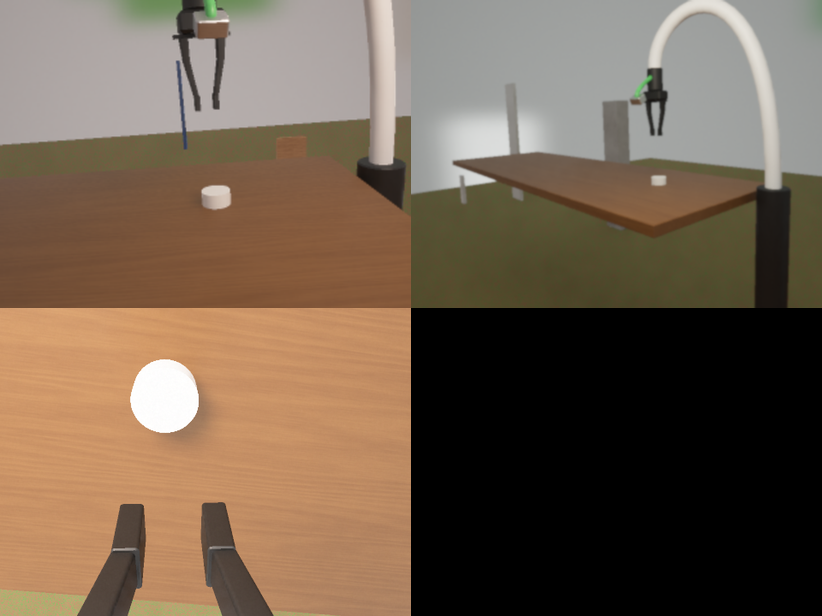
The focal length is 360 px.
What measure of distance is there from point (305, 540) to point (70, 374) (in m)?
0.273

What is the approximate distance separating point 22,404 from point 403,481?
1.125 feet

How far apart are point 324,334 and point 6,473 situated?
0.287 m

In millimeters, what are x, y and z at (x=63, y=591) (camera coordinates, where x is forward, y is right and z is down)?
(382, -157, 144)

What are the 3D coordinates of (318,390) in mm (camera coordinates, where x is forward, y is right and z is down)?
(293, 90, -57)

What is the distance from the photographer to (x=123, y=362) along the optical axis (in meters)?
0.267

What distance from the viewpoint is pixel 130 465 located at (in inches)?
12.27

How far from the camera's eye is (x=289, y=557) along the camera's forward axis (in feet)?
1.252

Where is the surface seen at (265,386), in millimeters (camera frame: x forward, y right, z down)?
(287, 47, -60)

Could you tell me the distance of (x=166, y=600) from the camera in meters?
0.401

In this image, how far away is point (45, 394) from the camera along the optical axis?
0.897ft

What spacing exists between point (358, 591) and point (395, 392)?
0.234 meters

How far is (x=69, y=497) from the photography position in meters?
0.323

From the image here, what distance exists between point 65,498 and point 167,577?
0.141 m

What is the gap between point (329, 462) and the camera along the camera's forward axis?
0.327 metres

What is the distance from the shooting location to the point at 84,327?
25.2 cm

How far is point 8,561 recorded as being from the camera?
1.165 feet
